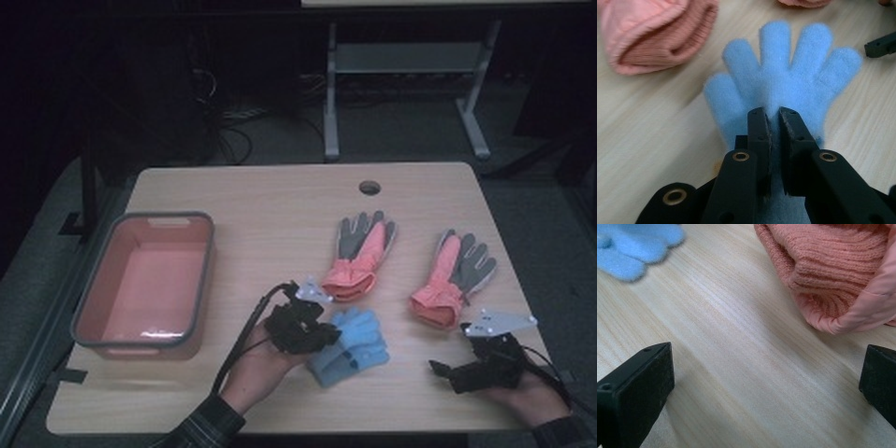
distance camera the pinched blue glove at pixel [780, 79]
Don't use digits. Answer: one hundred twenty-one millimetres
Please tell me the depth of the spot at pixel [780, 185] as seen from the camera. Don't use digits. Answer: eighty-nine millimetres
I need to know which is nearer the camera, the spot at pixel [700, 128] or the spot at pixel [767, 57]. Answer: the spot at pixel [767, 57]
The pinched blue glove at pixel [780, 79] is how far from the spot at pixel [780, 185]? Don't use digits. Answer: sixty-one millimetres
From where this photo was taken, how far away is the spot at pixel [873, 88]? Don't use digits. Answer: one hundred ninety-nine millimetres
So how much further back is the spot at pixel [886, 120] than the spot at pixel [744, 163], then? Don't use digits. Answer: one hundred nineteen millimetres
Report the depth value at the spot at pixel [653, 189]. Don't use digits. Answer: one hundred thirty-eight millimetres
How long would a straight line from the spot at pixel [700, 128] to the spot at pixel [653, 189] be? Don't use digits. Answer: fifty-two millimetres
